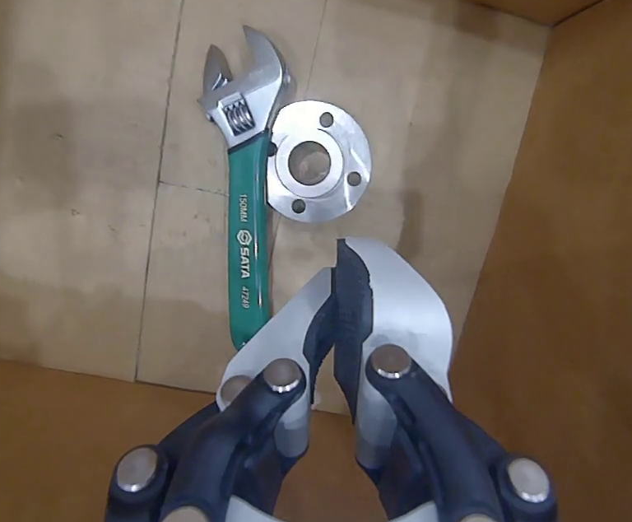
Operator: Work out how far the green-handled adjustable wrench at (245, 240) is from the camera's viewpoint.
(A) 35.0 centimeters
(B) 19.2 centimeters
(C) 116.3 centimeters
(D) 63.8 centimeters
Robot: B
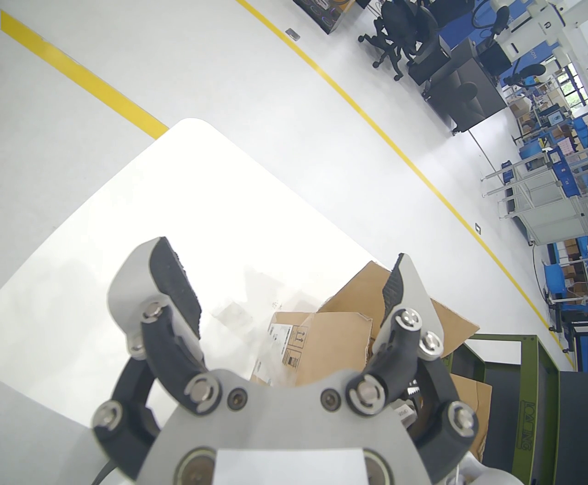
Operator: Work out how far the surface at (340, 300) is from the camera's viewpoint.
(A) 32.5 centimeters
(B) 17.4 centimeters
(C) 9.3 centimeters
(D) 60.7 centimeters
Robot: A
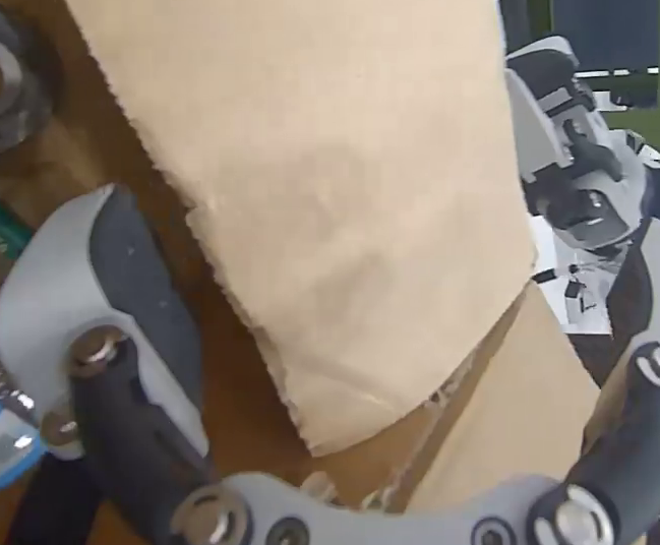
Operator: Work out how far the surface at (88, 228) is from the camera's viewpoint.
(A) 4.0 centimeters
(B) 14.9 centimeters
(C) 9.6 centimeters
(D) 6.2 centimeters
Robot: C
